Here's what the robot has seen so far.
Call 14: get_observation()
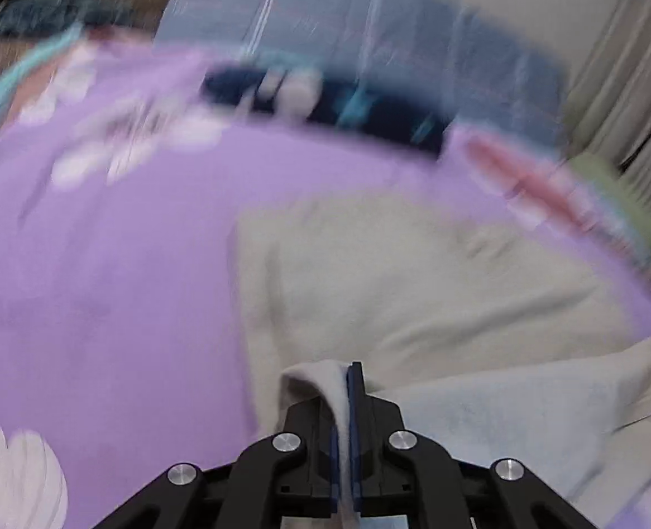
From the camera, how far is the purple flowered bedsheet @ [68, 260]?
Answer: The purple flowered bedsheet @ [68, 260] appears at a camera distance of 8 inches.
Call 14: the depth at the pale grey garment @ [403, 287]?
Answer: Seen from the camera, the pale grey garment @ [403, 287] lies at a depth of 10 inches.
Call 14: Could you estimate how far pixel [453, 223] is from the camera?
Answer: Pixel [453, 223] sits 14 inches from the camera.
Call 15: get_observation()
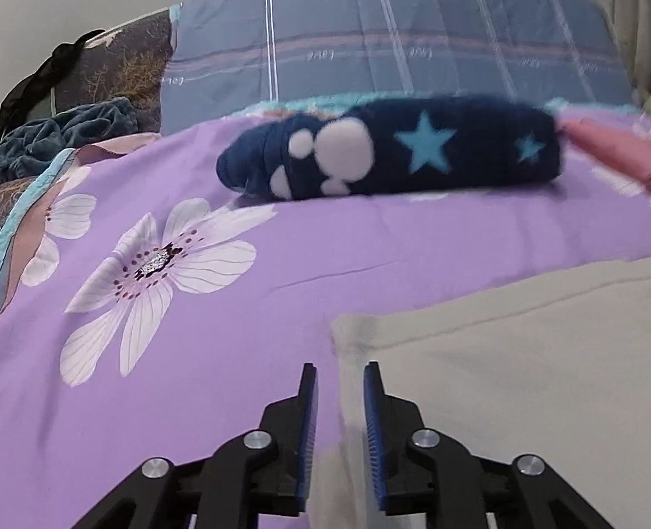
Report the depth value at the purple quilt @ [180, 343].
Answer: The purple quilt @ [180, 343] lies at roughly 8 inches from the camera.
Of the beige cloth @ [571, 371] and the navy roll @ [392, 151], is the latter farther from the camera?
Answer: Yep
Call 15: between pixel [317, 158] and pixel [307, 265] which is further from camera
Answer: Between pixel [317, 158] and pixel [307, 265], the greater distance from the camera belongs to pixel [317, 158].
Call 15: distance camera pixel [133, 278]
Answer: In camera coordinates, pixel [133, 278] has a depth of 11 inches.
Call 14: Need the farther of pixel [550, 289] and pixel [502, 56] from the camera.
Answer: Of pixel [550, 289] and pixel [502, 56], the one sitting further away is pixel [502, 56].
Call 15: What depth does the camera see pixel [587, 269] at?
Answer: The z-distance from the camera to pixel [587, 269] is 7 inches.
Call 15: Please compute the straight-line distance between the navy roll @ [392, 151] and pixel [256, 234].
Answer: The straight-line distance between the navy roll @ [392, 151] and pixel [256, 234] is 6 inches.
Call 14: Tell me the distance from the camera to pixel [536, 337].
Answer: Looking through the camera, pixel [536, 337] is about 10 inches away.
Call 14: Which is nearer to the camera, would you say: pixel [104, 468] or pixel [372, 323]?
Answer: Between pixel [104, 468] and pixel [372, 323], the one closer to the camera is pixel [104, 468].
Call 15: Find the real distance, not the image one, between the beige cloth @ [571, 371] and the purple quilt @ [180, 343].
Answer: The straight-line distance between the beige cloth @ [571, 371] and the purple quilt @ [180, 343] is 9 inches.
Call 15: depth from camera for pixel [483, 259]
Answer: The distance from the camera to pixel [483, 259] is 8 inches.
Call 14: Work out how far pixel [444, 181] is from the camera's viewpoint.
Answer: By my estimate, pixel [444, 181] is 17 inches from the camera.
